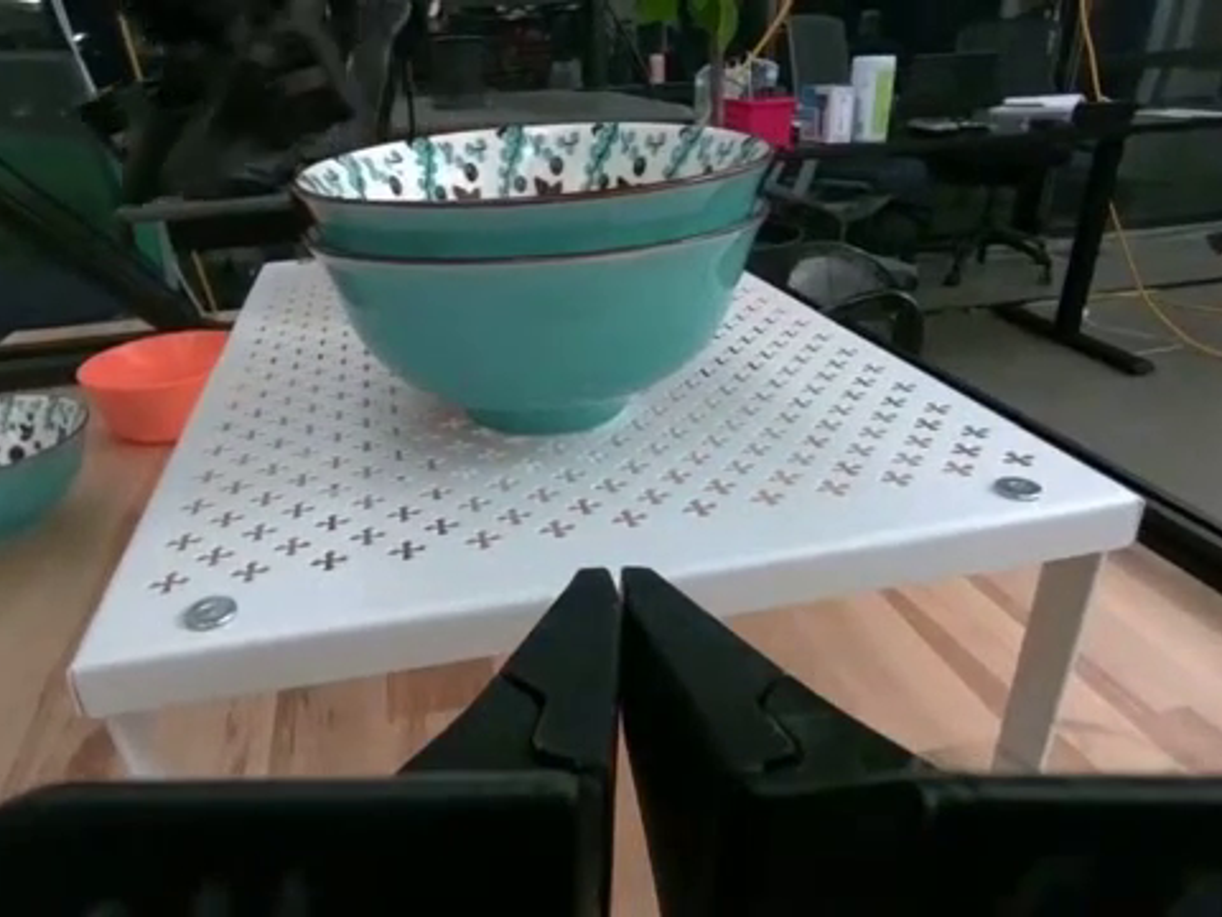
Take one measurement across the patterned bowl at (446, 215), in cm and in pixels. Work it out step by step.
Actual size ≈ 9.9 cm
Edges: (304, 201), (762, 179)
Apparent size = √((762 - 304)² + (201 - 179)²) = 459 px
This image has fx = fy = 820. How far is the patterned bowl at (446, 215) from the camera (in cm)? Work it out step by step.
Depth = focal length × actual size / apparent size = 820 × 9.9 / 459 = 17.7 cm
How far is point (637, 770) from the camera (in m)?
0.09
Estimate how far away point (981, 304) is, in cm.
325.8
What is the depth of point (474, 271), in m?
0.16
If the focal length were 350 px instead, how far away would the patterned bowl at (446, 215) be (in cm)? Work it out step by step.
Depth = focal length × actual size / apparent size = 350 × 9.9 / 459 = 7.5 cm
